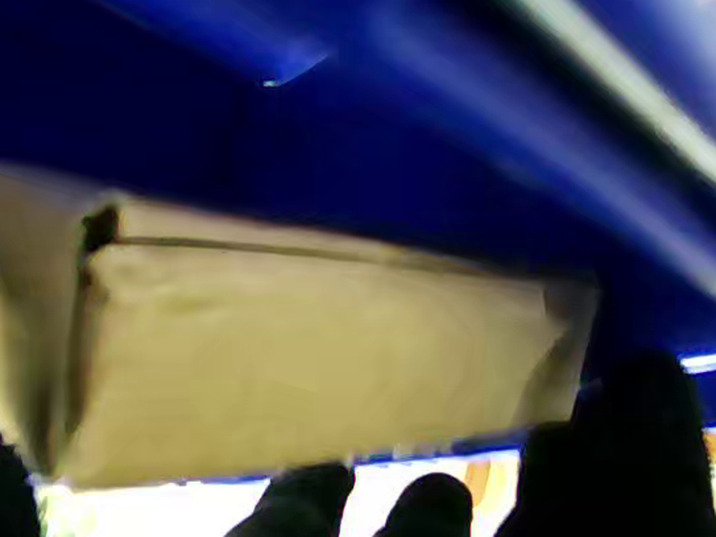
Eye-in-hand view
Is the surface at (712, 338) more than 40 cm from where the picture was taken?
No
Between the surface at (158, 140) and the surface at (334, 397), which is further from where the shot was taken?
The surface at (158, 140)
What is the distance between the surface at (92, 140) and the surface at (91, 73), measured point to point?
2.2 cm
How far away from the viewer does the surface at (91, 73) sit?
22.1 cm
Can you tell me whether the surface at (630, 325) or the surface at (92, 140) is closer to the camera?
The surface at (630, 325)
